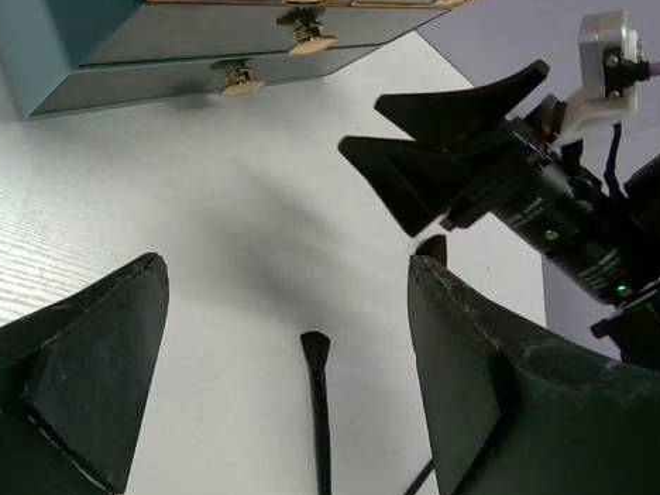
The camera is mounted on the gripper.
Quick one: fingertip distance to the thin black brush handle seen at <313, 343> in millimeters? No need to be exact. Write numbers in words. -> Three hundred fifty-nine millimetres
